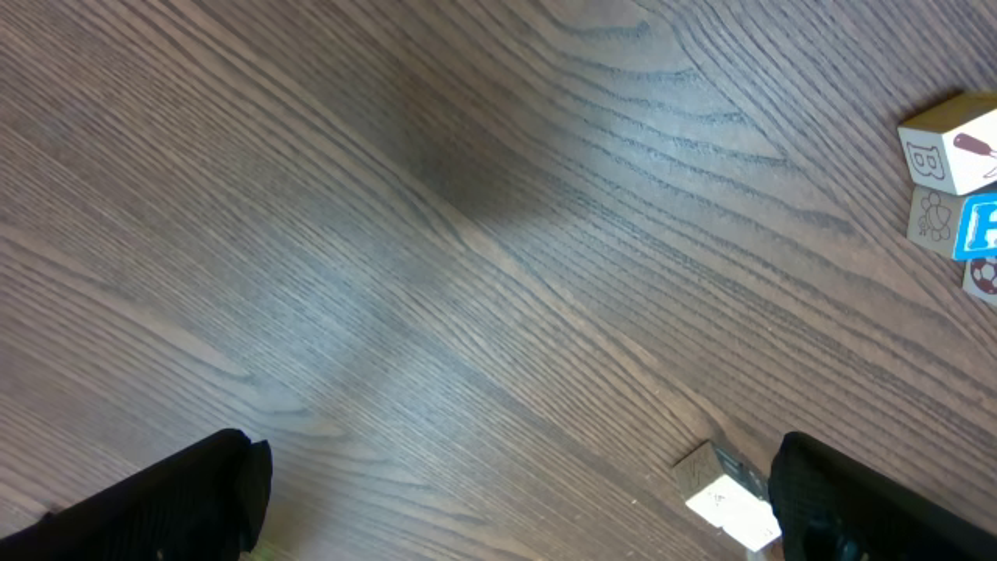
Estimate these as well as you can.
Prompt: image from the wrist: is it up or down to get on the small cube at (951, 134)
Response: up

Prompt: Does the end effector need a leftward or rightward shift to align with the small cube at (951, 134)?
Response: right

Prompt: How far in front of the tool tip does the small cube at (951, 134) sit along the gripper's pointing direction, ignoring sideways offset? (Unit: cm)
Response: 14.1 centimetres

